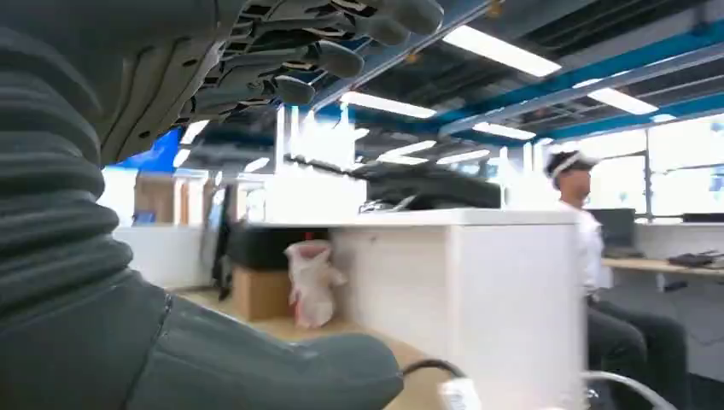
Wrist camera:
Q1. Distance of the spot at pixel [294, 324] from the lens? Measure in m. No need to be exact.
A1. 0.88 metres, roughly.

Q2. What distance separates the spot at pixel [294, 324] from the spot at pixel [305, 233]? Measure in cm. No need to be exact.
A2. I'd say 22 centimetres.

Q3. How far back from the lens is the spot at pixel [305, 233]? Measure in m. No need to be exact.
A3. Close to 0.95 metres.

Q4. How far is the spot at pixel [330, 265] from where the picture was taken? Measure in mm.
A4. Estimated at 859 millimetres.

